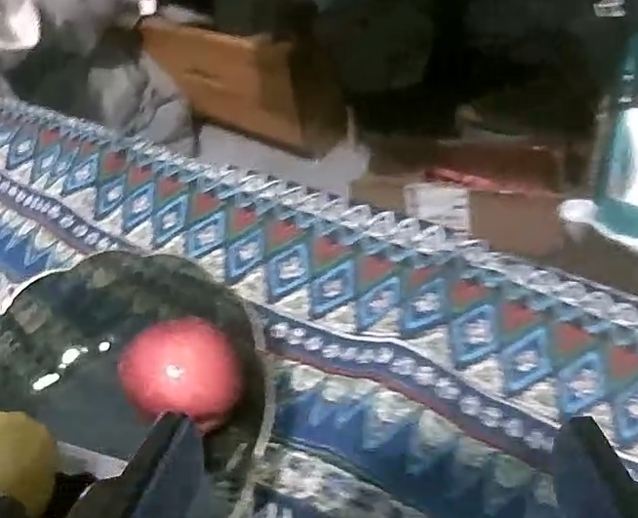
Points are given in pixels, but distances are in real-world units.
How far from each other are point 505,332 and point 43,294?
0.315 meters

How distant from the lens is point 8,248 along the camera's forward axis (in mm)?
464

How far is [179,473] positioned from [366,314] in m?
0.285

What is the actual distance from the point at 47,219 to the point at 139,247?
0.313 feet

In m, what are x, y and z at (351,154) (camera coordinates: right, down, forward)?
(0.053, -0.174, 0.994)

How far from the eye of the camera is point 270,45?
0.829 meters

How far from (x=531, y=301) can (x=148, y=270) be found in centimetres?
24.4

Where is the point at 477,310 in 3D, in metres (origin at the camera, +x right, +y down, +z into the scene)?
(0.094, 0.031, 0.349)

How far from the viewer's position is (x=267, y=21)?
2.140 feet

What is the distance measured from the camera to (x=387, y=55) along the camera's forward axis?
55.9 cm

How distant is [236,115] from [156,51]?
192 millimetres

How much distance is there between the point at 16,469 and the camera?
0.310 metres

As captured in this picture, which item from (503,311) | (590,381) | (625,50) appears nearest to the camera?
(590,381)

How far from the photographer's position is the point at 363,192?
774mm

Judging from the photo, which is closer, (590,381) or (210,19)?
(590,381)

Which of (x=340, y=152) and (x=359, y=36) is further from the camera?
(x=340, y=152)

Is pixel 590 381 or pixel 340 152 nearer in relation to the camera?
pixel 590 381

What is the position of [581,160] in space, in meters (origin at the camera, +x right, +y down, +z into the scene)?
(0.331, -0.127, 0.705)

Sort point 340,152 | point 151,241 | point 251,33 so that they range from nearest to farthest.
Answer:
point 151,241, point 251,33, point 340,152

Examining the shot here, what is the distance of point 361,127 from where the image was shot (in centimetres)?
93.3

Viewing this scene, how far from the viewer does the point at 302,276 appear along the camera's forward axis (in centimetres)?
40.7

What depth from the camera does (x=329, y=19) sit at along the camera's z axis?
55.4cm

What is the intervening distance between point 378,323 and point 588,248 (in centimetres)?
22.8
